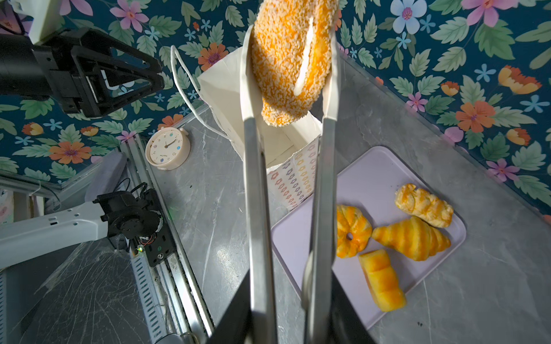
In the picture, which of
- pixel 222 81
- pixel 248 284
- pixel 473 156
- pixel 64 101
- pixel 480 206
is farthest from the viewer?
pixel 473 156

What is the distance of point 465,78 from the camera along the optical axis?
0.419 metres

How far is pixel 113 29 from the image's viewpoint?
1.515 ft

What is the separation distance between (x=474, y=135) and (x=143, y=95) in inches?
26.31

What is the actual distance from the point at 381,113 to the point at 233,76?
1.383ft

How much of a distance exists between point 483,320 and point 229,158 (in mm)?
666

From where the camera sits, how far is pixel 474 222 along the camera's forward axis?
43.3cm

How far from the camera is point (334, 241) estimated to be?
0.259 ft

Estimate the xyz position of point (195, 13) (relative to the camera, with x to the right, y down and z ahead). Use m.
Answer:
(-0.258, -0.394, 0.531)

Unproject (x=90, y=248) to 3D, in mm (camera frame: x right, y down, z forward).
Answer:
(-554, 215, 540)

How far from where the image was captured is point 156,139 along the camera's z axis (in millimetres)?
612

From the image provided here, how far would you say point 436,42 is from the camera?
1.402 feet

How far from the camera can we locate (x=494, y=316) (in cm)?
37.2

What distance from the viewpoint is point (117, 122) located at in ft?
1.999

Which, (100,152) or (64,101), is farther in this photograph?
(100,152)

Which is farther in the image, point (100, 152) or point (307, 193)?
point (100, 152)

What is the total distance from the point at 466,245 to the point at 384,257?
21.0cm

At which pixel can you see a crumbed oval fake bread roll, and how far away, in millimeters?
(290, 59), 120 millimeters
